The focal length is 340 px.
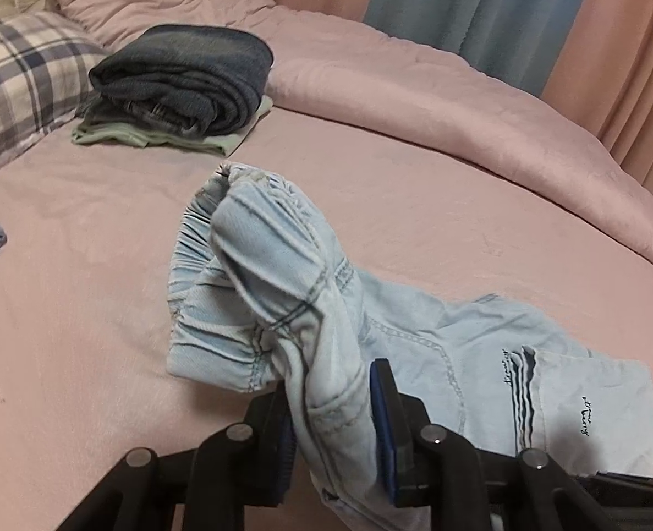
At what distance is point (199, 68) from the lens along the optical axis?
1.064ft

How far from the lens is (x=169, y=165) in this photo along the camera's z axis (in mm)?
340

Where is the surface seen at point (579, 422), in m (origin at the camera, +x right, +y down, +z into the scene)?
(0.201, 0.123, 0.192)

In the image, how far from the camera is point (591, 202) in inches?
19.73

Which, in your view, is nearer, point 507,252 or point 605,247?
point 507,252

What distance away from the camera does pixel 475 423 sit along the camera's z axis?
18.8 cm

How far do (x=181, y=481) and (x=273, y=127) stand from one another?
1.560 ft

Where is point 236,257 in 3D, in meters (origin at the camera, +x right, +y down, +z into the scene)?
(-0.027, -0.002, 0.097)

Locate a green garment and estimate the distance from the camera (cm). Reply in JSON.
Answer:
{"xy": [227, 143], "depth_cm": 37.5}

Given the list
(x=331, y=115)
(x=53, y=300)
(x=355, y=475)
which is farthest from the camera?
(x=331, y=115)

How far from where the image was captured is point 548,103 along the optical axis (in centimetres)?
109.4

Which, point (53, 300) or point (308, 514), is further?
point (53, 300)

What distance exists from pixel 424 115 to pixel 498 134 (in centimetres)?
13.6

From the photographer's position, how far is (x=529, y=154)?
49.5cm

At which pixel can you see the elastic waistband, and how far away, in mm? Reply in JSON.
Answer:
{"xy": [193, 240], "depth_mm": 143}

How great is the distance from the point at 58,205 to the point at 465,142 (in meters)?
0.573

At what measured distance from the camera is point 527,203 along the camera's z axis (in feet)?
1.594

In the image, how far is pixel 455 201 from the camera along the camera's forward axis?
0.419m

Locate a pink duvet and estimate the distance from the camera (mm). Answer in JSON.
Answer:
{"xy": [423, 88], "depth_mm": 534}

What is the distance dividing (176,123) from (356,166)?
0.753ft
